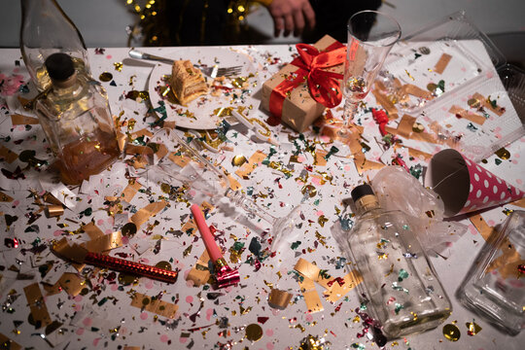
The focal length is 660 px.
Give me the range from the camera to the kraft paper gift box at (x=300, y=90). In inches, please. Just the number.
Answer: 36.3
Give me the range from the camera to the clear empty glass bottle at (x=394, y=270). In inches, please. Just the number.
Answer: 31.8
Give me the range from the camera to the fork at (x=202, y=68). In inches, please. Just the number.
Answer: 39.1
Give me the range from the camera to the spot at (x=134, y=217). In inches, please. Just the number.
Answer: 33.7
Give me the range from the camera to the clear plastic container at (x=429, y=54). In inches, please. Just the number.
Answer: 41.8
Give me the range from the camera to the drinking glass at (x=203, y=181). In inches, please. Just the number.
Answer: 34.7
